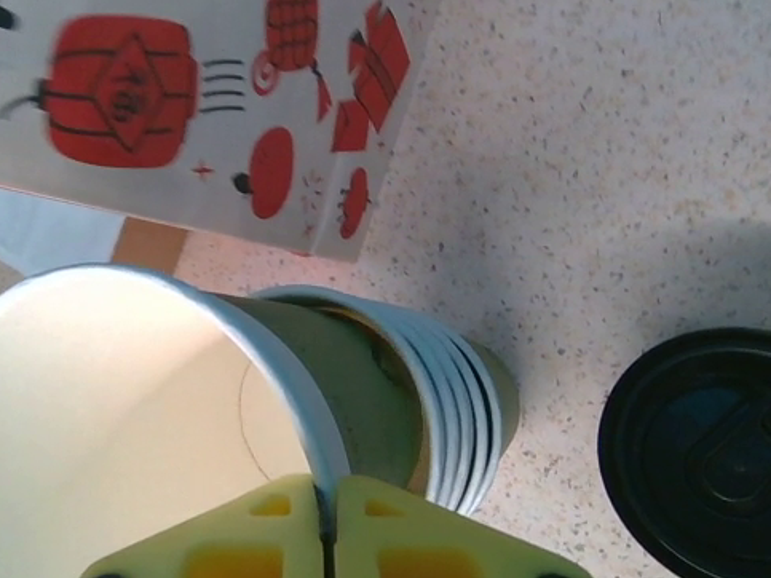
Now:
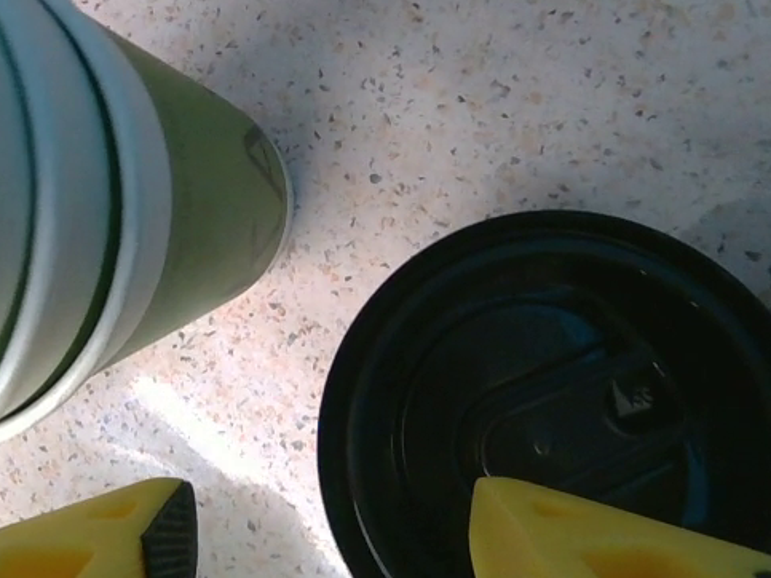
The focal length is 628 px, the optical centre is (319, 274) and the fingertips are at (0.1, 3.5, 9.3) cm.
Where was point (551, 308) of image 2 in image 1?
[706, 389]
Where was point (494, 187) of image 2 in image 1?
[638, 333]
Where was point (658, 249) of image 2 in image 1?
[755, 338]
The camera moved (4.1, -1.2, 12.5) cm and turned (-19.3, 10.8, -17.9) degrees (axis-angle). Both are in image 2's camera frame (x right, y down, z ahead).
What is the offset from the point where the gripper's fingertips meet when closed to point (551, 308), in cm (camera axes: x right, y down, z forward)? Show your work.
In image 1: (706, 389)
Lens distortion: small
With the camera's turn undone = (706, 389) rotated by (19.3, -10.8, 17.9) degrees = (535, 262)
Disparity in y = 262 - 308 = -46 px
Pixels from centre = 262 - 274 = -12 px
Depth = (focal length · move down - pixels from centre · move ahead) / disparity = (628 · (-1.2) - (-12) · 12.5) / (-46) = (-753.6 - (-150)) / (-46) = -603.6 / (-46) = 13.1 cm
Right of the camera = (x - centre x) · depth / focal length = (551 - 319) · 13.1 / 628 = 4.8 cm
Down from the camera = (y - centre y) · depth / focal length = (308 - 274) · 13.1 / 628 = 0.7 cm
From the fingertips = (right, down, depth) - fingertips = (4.8, 0.7, 13.1) - (0.1, 3.5, 9.3) = (4.7, -2.8, 3.8) cm
If I closed now, would that point be between the fingertips? no
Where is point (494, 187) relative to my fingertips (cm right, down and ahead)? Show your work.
In image 1: (638, 333)
Lens distortion: small, but there's too little parallax to triangulate reliably
Depth ≈ 17.9 cm
Right of the camera = (x - centre x) · depth / focal length = (494 - 319) · 17.9 / 628 = 5.0 cm
Down from the camera = (y - centre y) · depth / focal length = (187 - 274) · 17.9 / 628 = -2.5 cm
From the fingertips = (right, down, depth) - fingertips = (5.0, -2.5, 17.9) - (0.1, 3.5, 9.3) = (4.9, -6.0, 8.6) cm
If I closed now, would that point be between the fingertips? no
